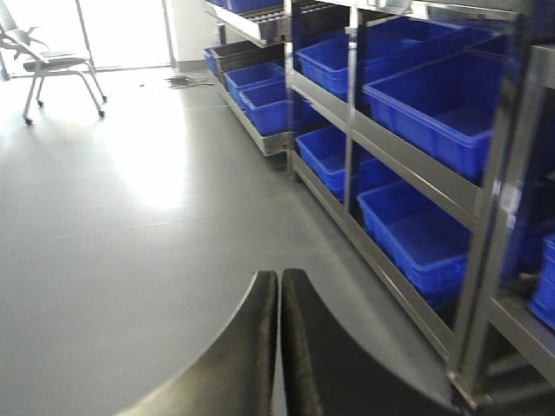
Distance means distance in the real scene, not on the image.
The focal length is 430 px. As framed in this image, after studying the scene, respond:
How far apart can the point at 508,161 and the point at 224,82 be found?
257.5cm

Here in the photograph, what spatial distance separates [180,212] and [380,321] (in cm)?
106.8

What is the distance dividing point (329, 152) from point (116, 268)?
104.9 centimetres

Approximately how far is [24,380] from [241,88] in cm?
181.7

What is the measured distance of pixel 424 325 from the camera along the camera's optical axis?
3.897 feet

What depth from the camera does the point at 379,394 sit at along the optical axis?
0.063 meters

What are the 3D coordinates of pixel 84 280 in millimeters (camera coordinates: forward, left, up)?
(1601, 708, -319)

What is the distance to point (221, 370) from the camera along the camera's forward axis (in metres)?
0.071

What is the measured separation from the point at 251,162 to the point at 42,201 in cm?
109.1

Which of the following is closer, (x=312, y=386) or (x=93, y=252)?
(x=312, y=386)

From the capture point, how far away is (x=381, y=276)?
139.5 centimetres

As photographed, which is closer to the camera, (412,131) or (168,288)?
(412,131)

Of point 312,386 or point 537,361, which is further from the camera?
point 537,361

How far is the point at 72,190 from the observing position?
2264 millimetres

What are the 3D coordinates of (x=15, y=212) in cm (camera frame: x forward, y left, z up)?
(206.8, 124.4, -8.9)

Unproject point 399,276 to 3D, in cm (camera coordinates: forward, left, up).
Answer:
(128.9, -36.8, -24.8)

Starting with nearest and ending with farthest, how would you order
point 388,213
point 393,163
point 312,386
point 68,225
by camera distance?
point 312,386 → point 393,163 → point 388,213 → point 68,225

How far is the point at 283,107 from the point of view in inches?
86.07

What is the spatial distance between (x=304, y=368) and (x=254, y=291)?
33mm

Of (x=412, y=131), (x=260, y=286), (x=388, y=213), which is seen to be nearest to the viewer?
(x=260, y=286)

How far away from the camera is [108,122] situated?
10.511 ft

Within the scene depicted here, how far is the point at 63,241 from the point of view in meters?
1.841

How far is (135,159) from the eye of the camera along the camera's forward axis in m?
2.595
